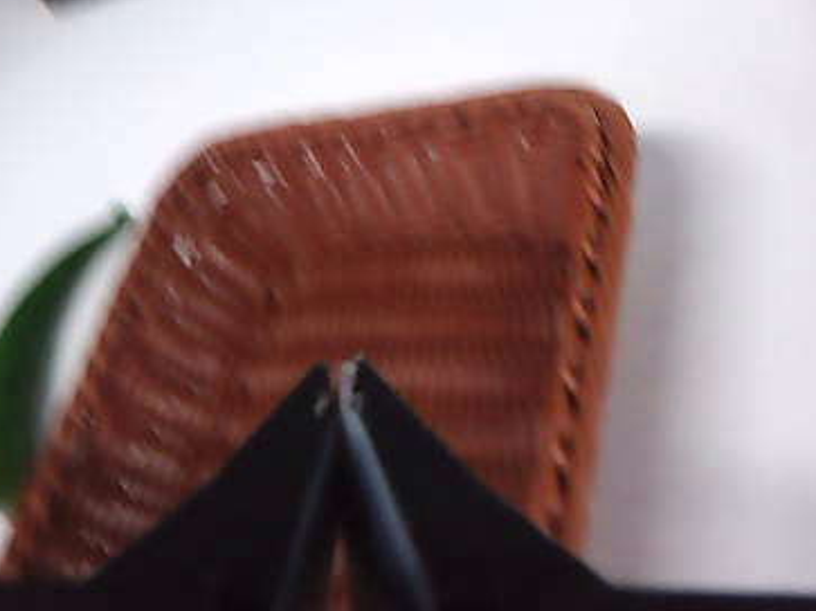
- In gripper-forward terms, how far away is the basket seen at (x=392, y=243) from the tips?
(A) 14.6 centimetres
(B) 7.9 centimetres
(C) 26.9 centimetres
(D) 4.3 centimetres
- (C)
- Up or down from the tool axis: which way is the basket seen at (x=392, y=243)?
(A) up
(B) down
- (B)
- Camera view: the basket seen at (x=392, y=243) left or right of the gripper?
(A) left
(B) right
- (B)
